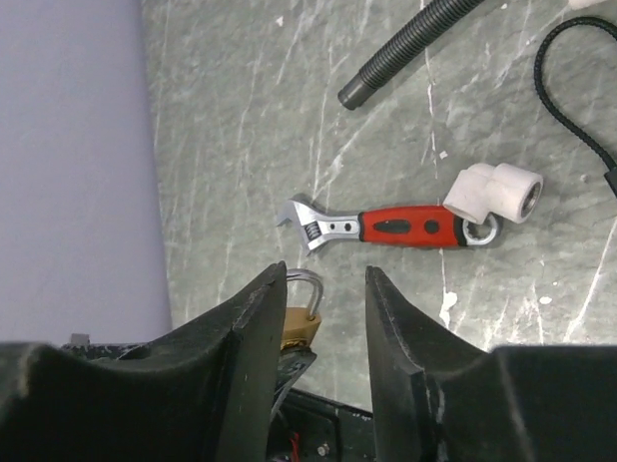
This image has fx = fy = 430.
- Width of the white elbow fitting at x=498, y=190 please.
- 0.060 metres
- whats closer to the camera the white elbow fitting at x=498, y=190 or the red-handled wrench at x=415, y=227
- The white elbow fitting
